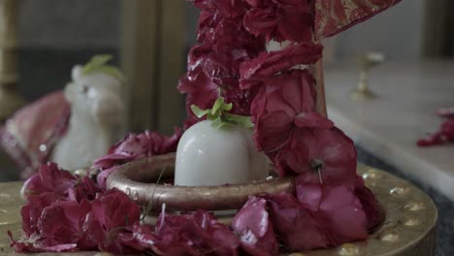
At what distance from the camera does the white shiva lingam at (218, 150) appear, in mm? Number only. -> 1209
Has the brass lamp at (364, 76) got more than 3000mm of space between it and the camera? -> no
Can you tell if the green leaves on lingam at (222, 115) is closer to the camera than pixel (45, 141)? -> yes
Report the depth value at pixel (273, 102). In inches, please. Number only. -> 46.4
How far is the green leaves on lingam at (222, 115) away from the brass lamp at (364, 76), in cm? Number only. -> 108.2
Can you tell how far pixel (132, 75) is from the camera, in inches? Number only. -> 120.2
